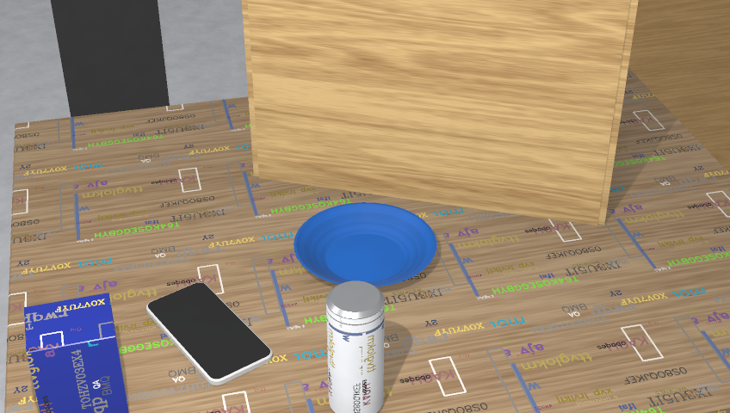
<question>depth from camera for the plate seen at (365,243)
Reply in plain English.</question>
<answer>Around 127.9 cm.</answer>
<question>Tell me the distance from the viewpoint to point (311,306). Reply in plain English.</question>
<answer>Close to 119.1 cm.</answer>
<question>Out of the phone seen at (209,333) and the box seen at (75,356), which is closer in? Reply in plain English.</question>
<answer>The box is nearer the lens.</answer>
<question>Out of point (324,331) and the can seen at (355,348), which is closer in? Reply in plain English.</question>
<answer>The can seen at (355,348) is closer.</answer>
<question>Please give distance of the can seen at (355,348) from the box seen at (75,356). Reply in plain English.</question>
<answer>Around 25.1 cm.</answer>
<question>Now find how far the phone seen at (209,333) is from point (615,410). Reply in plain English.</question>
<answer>Estimated: 41.6 cm.</answer>
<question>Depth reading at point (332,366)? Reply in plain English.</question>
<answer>I'd say 102.2 cm.</answer>
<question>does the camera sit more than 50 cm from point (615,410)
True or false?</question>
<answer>True</answer>
